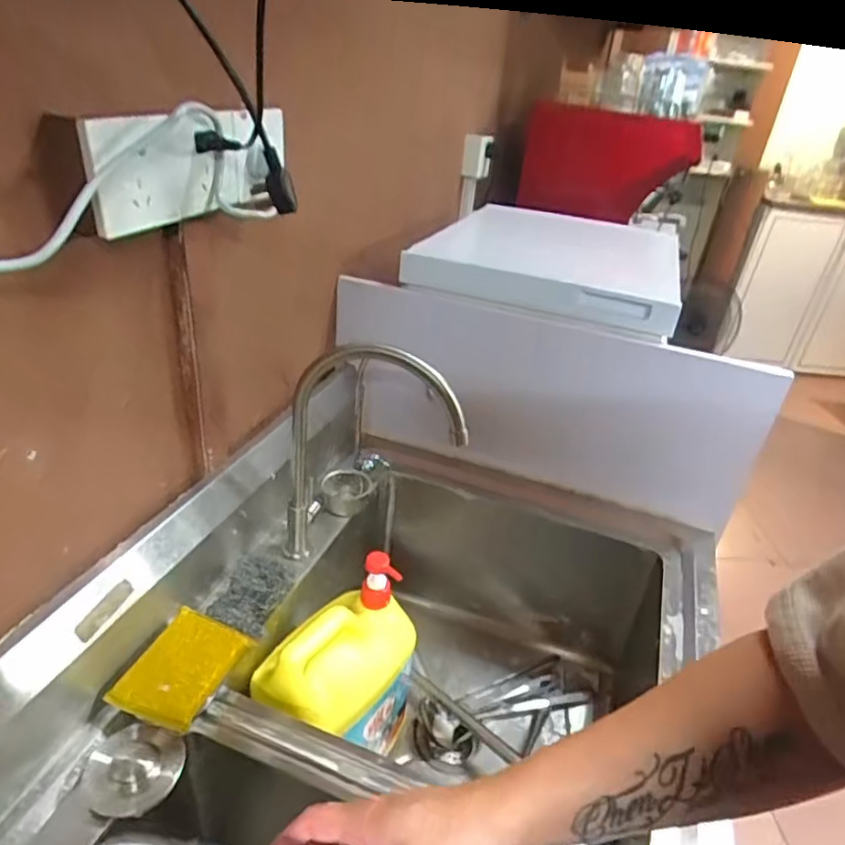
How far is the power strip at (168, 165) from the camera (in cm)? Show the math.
Edges: (83, 165), (285, 154)
Physical size ~ 19.0 cm
Apparent size = sqrt((285 - 83)**2 + (165 - 154)**2) = 202 px
Focal length ~ 600 px
Distance = focal length * physical size / apparent size = 600 * 19.0 / 202 = 56.4 cm
